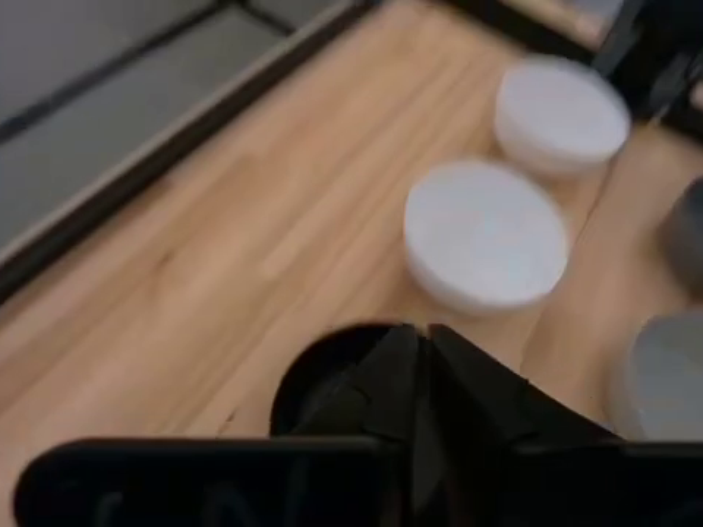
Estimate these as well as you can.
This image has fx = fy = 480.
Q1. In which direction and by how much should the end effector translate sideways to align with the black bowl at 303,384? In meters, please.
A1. 0.071 meters left.

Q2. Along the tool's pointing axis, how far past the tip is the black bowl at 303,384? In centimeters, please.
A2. About 21.4 centimeters.

